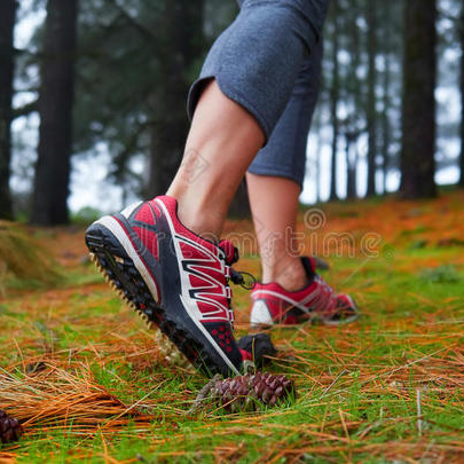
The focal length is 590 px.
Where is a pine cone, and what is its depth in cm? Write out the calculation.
Pixel: (251, 392)
Endpoints: (209, 396), (293, 386)
Span in the image = sqrt((293 - 209)^2 + (396 - 386)^2) = 85 px
Physical span: about 8.2 cm
Depth = focal length * physical span / span in the image = 590 * 8.2 / 85 = 56.9 cm
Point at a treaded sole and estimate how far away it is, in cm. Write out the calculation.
Pixel: (148, 307)
Endpoints: (86, 233), (209, 376)
Span in the image = sqrt((209 - 86)^2 + (376 - 233)^2) = 189 px
Physical span: about 21.6 cm
Depth = focal length * physical span / span in the image = 590 * 21.6 / 189 = 67.4 cm
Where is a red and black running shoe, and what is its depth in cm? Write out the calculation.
Pixel: (173, 281)
Endpoints: (118, 214), (244, 370)
Span in the image = sqrt((244 - 118)^2 + (370 - 214)^2) = 201 px
Physical span: about 23.1 cm
Depth = focal length * physical span / span in the image = 590 * 23.1 / 201 = 67.8 cm
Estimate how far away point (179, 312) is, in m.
0.676
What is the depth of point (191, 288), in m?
0.692
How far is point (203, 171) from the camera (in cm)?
70.7
